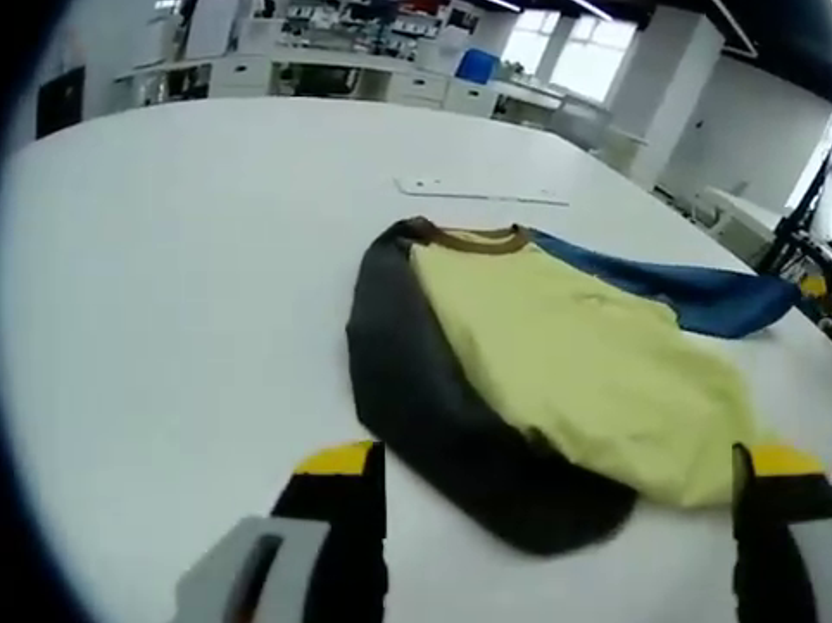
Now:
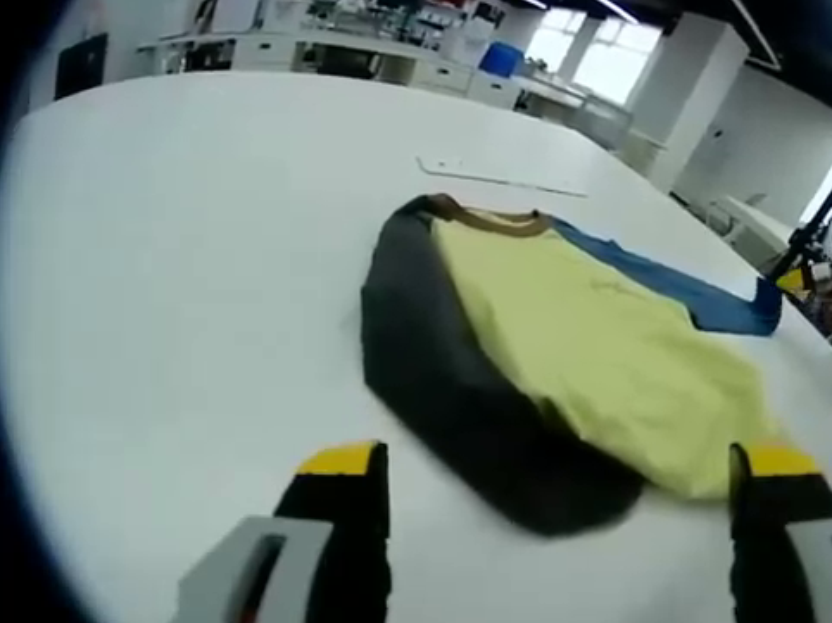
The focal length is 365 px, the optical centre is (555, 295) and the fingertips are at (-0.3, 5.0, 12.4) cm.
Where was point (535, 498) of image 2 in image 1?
[528, 520]
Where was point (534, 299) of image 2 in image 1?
[517, 319]
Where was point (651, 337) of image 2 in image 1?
[637, 347]
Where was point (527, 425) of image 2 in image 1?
[515, 453]
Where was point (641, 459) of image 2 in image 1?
[632, 475]
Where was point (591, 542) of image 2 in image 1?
[586, 559]
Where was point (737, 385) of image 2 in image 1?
[725, 388]
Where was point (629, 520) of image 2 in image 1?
[623, 534]
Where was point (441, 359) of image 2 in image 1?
[428, 394]
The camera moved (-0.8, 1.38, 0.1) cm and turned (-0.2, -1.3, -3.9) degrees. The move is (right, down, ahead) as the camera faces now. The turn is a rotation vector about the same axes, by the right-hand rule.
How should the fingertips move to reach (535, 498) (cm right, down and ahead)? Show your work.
Same point in image 1: (528, 520)
Lens distortion: too large to triangulate
Depth by eye ~ 16.9 cm
Right of the camera ~ -1.0 cm
Down from the camera ~ 10.6 cm
From the fingertips = (right, down, depth) - fingertips = (-1.0, 10.6, 16.9) - (-0.3, 5.0, 12.4) = (-0.7, 5.6, 4.5) cm
If I closed now, would that point be between the fingertips? no
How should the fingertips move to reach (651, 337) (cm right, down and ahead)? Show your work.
Same point in image 1: (637, 347)
Lens distortion: small
Without the rotation = (637, 347) rotated by (0.2, 1.3, 3.9) degrees = (642, 352)
Shift in y = 352 - 337 = 15 px
Pixels from centre = 352 - 295 = 57 px
Depth = (focal length * move down - pixels from centre * move ahead) / shift = (365 * 1.38 - 57 * 0.1) / 15 = (503.7 - 5.7) / 15 = 498 / 15 = 33.2 cm
Right of the camera ~ 9.0 cm
Down from the camera ~ 3.9 cm
From the fingertips = (right, down, depth) - fingertips = (9.0, 3.9, 33.2) - (-0.3, 5.0, 12.4) = (9.3, -1.1, 20.8) cm
If I closed now, would that point be between the fingertips? no
